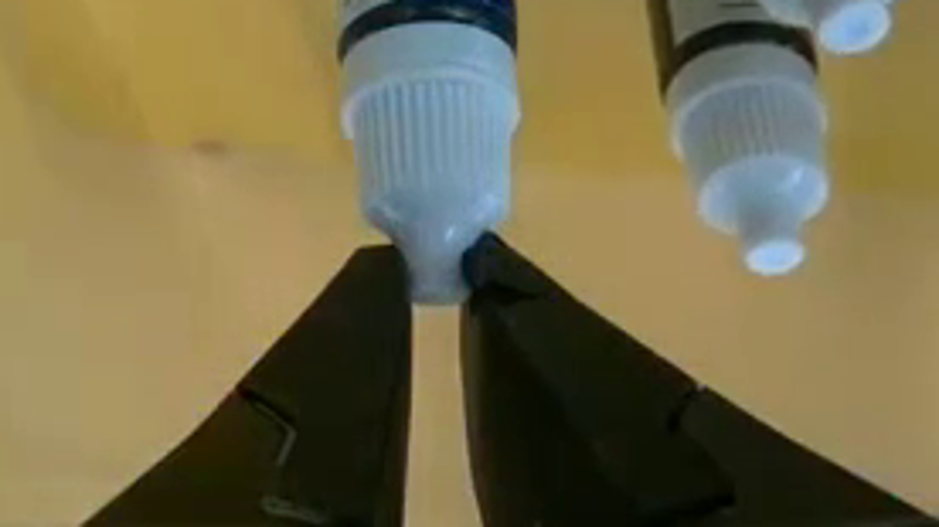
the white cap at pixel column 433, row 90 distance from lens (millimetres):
104
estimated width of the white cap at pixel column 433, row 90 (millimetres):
14
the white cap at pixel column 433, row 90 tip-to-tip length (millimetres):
26
